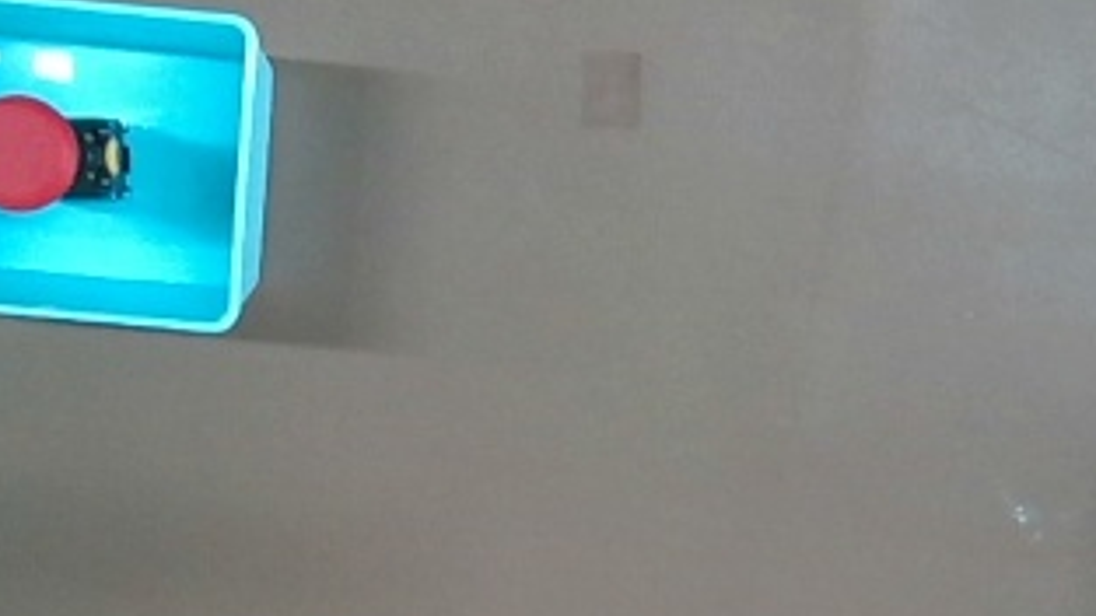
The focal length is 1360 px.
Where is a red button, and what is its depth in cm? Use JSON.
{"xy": [22, 148], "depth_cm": 44.8}
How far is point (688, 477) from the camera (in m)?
0.557
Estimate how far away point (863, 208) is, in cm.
55.1
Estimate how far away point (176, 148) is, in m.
0.528
